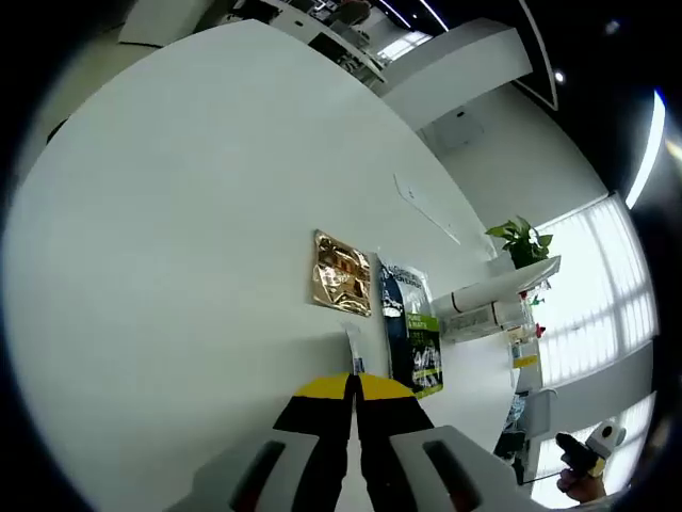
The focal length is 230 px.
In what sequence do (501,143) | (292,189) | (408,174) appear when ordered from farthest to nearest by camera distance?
(501,143) > (408,174) > (292,189)

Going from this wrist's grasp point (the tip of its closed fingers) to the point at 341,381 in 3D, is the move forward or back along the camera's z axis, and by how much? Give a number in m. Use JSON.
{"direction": "back", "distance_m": 0.029}

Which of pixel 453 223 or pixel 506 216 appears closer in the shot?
pixel 453 223

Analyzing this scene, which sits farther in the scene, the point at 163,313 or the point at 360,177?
the point at 360,177

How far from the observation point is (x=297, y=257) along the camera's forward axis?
0.163 meters

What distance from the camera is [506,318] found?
220mm

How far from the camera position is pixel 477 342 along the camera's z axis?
416 millimetres

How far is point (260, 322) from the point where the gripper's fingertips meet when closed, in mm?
55

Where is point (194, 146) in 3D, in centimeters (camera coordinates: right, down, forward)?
(-11.9, -9.4, 12.1)

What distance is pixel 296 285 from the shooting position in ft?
0.505

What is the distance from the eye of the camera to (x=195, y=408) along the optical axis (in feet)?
0.254

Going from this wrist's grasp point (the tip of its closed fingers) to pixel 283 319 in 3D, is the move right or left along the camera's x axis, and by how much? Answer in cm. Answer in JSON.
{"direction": "left", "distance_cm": 4.0}

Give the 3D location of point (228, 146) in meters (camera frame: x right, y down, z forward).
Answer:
(-0.101, -0.102, 0.145)

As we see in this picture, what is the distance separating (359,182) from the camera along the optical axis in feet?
0.895

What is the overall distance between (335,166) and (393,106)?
243.5 centimetres

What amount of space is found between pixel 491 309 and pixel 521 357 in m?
0.939

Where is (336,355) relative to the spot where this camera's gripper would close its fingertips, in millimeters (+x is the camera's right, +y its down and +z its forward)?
(-8, 12, 31)

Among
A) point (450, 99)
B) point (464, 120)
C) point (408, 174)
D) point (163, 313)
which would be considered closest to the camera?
point (163, 313)

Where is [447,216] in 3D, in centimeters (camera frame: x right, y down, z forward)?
(26.5, -14.9, 57.1)

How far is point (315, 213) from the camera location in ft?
0.636

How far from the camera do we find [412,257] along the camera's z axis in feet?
0.994

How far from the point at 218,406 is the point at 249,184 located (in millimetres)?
152

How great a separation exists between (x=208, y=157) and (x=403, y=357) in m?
0.240

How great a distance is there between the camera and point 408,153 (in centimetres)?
54.8

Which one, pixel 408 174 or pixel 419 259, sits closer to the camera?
pixel 419 259

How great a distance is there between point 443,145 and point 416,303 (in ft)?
10.356

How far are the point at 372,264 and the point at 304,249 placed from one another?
0.081 meters
